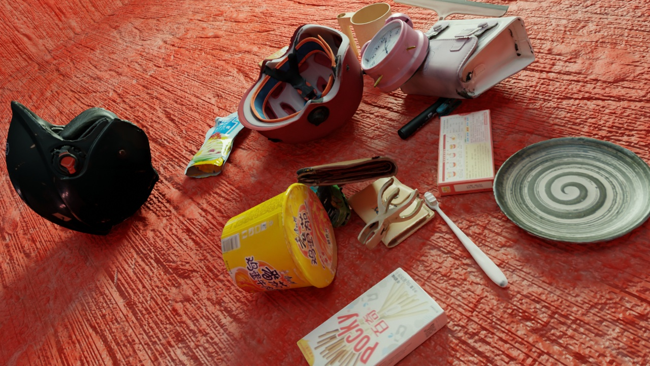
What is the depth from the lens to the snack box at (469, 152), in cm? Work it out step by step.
Edges: (465, 113), (465, 193)
Actual span parallel to the image plane ≈ 11.8 cm
Span in pixels = 193 - 113 = 80 px
Focal length ≈ 470 px
Depth = focal length * actual span / span in pixels = 470 * 11.8 / 80 = 69.3 cm
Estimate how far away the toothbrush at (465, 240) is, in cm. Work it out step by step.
Edges: (424, 193), (506, 287)
Actual span parallel to the image plane ≈ 15.8 cm
Span in pixels = sqrt((506 - 424)^2 + (287 - 193)^2) = 125 px
Depth = focal length * actual span / span in pixels = 470 * 15.8 / 125 = 59.4 cm
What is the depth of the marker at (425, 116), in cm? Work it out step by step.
Edges: (400, 137), (450, 98)
Actual span parallel to the image plane ≈ 10.7 cm
Span in pixels = sqrt((450 - 400)^2 + (137 - 98)^2) = 63 px
Depth = focal length * actual span / span in pixels = 470 * 10.7 / 63 = 79.8 cm
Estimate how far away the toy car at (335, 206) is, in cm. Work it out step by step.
Edges: (325, 185), (345, 224)
Actual span parallel to the image plane ≈ 6.6 cm
Span in pixels = sqrt((345 - 325)^2 + (224 - 185)^2) = 44 px
Depth = focal length * actual span / span in pixels = 470 * 6.6 / 44 = 70.5 cm
